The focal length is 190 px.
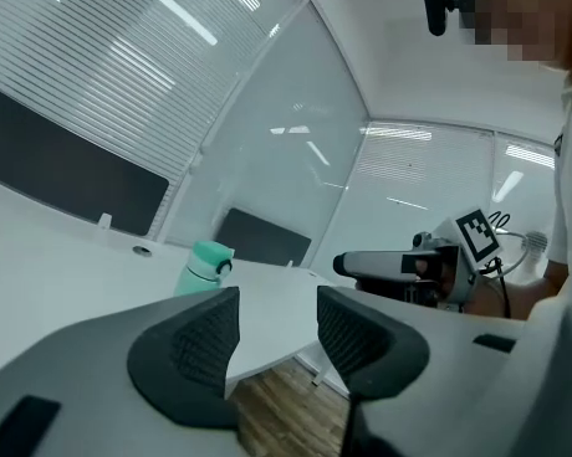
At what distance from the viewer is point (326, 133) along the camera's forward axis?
1222mm

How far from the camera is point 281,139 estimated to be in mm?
964

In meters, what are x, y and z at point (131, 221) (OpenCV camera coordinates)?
(-0.556, -0.007, 0.563)

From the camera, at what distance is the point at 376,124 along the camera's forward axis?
158.8 centimetres

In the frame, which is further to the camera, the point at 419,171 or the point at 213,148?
the point at 419,171

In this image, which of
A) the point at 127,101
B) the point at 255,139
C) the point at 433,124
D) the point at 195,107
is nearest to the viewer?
the point at 127,101

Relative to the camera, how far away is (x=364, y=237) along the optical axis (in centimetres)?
147.5

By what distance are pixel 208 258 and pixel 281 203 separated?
92.3cm

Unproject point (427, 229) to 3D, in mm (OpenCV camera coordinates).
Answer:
(1036, 35, 1209)

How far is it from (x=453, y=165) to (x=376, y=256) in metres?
1.643

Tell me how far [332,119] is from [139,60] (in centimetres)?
122.5

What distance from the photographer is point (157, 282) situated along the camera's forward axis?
1.507 feet

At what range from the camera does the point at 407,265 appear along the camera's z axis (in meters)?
0.162

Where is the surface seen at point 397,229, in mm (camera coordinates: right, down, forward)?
(856, 25, 1339)

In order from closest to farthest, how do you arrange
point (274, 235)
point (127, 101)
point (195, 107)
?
point (127, 101) < point (195, 107) < point (274, 235)

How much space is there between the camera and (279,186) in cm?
108.0

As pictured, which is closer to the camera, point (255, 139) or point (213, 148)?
point (213, 148)

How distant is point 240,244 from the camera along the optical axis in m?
0.984

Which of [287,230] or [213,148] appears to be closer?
[213,148]

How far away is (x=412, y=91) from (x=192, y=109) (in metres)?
2.086

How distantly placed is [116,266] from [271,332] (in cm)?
46.2

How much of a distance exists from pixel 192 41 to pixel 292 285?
123.8 cm

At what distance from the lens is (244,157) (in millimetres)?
850
